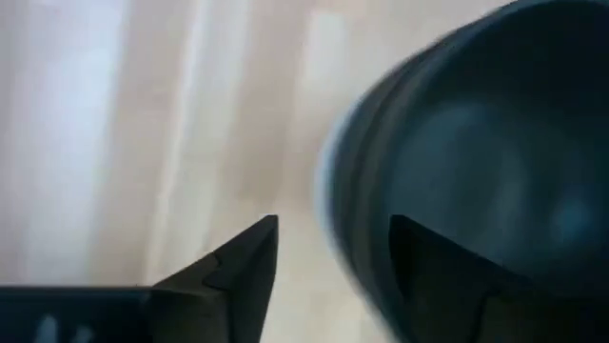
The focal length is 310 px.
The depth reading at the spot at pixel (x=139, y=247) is 25.8cm.
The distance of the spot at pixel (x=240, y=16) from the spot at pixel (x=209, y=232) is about 18.6cm.
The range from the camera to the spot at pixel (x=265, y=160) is 26.8cm.
